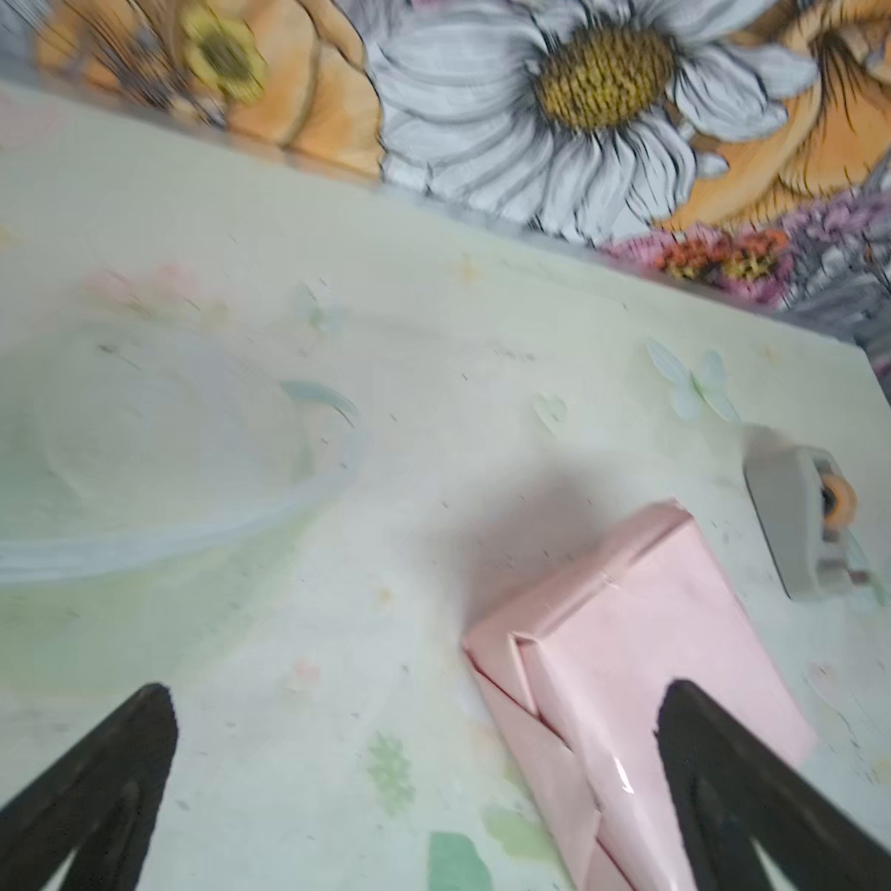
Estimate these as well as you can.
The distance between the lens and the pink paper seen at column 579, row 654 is 239 mm.
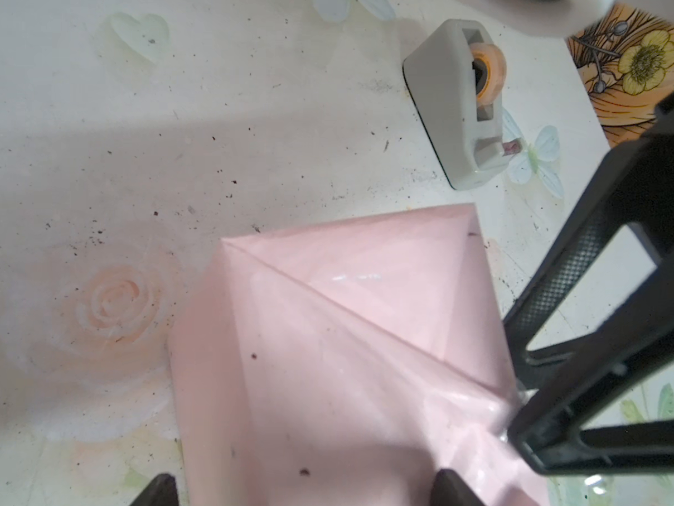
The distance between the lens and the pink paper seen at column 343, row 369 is 88 mm.
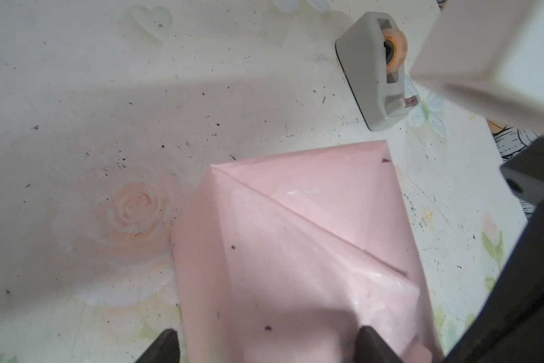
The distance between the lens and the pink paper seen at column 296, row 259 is 88 mm.
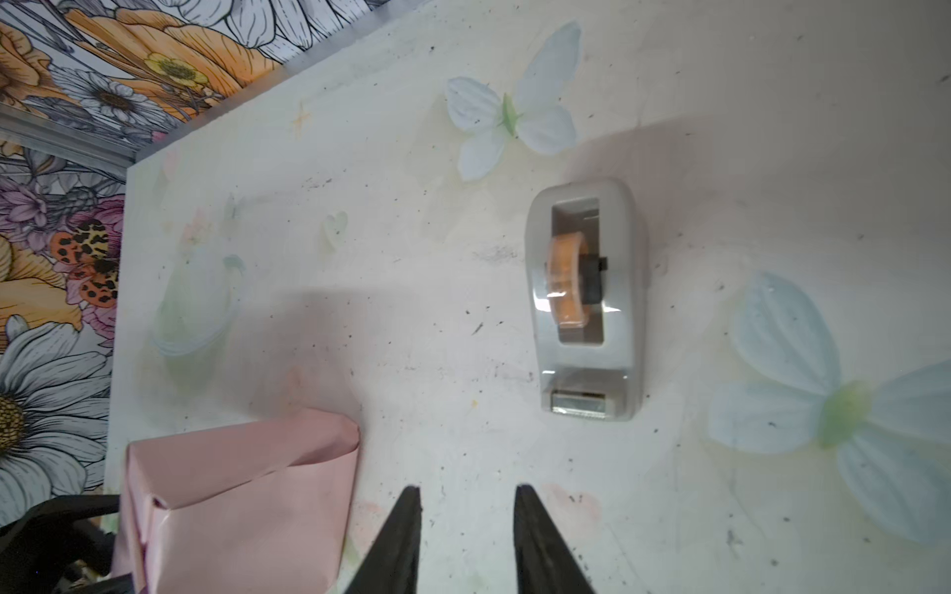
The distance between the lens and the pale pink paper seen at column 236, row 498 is 206 mm.
